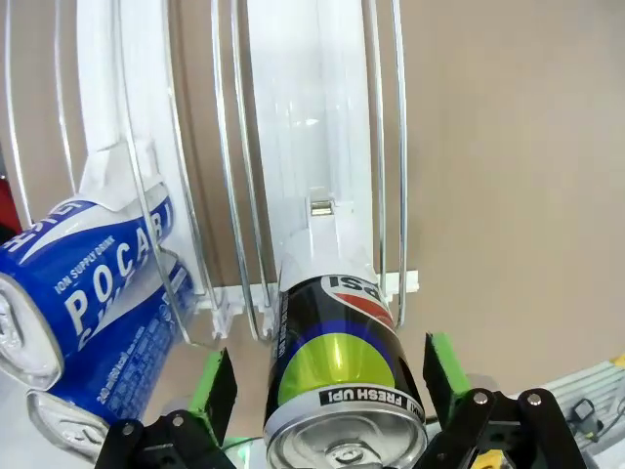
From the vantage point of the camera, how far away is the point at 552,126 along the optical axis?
0.20 m

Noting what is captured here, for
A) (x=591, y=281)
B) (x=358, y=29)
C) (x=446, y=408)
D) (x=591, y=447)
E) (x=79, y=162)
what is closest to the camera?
(x=446, y=408)

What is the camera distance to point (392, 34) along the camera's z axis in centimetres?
17.9

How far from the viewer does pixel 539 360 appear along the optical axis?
0.960 ft

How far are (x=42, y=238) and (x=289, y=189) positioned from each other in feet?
0.46

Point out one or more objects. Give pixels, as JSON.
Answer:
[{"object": "wire rails", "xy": [380, 147]}]

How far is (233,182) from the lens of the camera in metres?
0.21

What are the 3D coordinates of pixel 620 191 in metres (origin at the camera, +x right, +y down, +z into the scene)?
(0.262, -0.052, 0.223)

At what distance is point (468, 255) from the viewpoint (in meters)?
0.24

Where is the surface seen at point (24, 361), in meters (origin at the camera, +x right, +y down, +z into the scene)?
(-0.107, 0.040, 0.092)

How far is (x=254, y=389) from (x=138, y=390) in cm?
16.3

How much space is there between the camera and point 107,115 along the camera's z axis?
18.5 cm

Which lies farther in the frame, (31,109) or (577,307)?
(577,307)

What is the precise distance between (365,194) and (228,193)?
0.09 meters

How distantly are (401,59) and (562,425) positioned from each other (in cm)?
19.9

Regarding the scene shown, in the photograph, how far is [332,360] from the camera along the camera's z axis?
0.376 feet

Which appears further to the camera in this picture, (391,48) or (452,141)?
(452,141)

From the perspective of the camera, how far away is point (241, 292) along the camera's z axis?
24.3 centimetres
